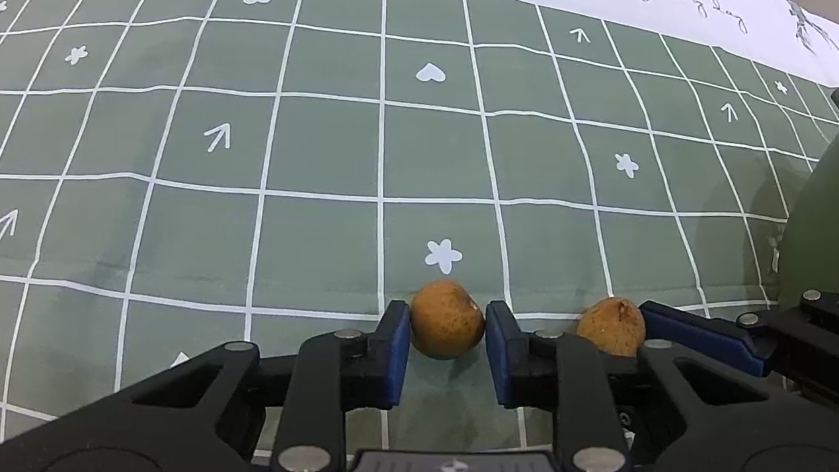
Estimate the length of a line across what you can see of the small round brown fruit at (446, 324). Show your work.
Physical size ≈ 2.6 cm
Endpoints: (444, 279), (449, 358)
Size in the image = √((449 − 444)² + (358 − 279)²) = 79 px
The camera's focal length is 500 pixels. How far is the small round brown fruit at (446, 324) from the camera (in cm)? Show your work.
Distance from the camera = focal length × physical size / size in the image = 500 × 2.6 / 79 = 16.5 cm
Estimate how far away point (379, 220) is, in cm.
19.3
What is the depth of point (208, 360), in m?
0.086
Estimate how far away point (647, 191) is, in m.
0.233
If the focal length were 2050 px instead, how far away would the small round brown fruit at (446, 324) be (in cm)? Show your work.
Distance from the camera = focal length × physical size / size in the image = 2050 × 2.6 / 79 = 67.5 cm
